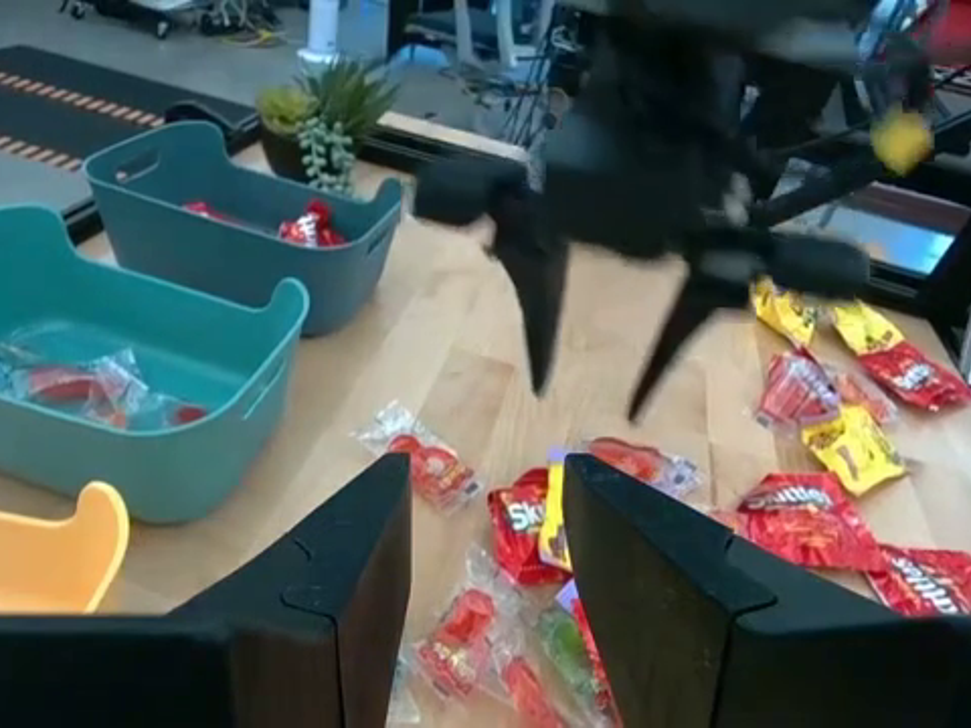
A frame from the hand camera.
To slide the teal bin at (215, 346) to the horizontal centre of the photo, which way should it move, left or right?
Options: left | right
right
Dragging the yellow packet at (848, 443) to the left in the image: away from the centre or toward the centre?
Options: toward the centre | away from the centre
toward the centre
